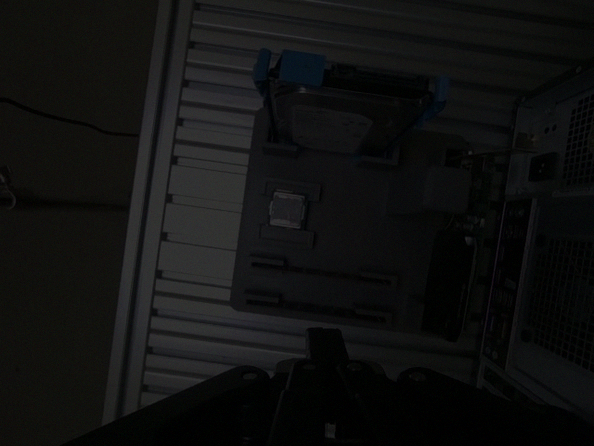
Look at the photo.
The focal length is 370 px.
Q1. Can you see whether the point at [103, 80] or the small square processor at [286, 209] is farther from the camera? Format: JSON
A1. {"answer": "point at [103, 80]"}

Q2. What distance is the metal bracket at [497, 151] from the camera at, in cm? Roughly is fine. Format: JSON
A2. {"answer_cm": 27}

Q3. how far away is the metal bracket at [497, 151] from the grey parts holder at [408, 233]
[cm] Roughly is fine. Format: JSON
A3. {"answer_cm": 12}

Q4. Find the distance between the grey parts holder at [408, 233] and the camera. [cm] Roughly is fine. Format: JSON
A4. {"answer_cm": 37}

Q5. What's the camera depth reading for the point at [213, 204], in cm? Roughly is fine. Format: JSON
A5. {"answer_cm": 37}

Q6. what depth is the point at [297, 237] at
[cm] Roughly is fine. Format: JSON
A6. {"answer_cm": 36}

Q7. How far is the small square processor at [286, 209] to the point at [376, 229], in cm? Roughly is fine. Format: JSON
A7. {"answer_cm": 9}

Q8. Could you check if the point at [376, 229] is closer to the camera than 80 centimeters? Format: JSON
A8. {"answer": true}

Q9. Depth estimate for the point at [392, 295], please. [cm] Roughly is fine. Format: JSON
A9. {"answer_cm": 37}

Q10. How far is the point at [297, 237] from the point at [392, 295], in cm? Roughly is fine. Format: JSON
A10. {"answer_cm": 11}

